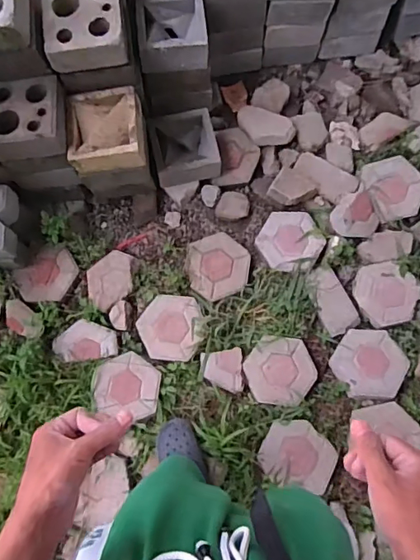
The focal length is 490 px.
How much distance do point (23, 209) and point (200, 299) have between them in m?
0.630

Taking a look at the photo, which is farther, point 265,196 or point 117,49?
point 265,196

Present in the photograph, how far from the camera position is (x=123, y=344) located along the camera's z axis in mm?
1498

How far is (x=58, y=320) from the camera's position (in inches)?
59.23

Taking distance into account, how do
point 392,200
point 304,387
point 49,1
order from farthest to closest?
1. point 392,200
2. point 304,387
3. point 49,1

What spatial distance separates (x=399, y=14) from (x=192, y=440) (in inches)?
59.37

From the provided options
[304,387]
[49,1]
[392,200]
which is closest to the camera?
[49,1]

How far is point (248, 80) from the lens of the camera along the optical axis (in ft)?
5.673

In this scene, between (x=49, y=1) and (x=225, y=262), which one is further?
(x=225, y=262)

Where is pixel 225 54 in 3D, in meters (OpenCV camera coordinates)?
(0.051, -0.751, 1.623)

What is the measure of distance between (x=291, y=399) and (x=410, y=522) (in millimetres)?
1037

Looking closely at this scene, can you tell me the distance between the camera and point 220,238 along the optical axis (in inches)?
61.10

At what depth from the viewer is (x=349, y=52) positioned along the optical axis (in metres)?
1.719

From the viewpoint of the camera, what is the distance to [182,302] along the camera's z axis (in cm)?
152.4

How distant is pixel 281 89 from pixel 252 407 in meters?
1.051

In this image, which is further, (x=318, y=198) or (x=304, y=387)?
(x=318, y=198)

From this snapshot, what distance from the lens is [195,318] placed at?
150.9cm

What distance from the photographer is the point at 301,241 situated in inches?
61.30

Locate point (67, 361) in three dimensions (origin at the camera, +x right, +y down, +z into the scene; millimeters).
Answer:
(-426, 243, 1447)

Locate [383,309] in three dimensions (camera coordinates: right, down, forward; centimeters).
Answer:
(53.5, 9.1, 155.4)

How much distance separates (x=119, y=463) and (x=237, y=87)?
129.5 centimetres

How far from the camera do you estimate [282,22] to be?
1549 mm

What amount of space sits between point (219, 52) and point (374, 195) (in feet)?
2.247
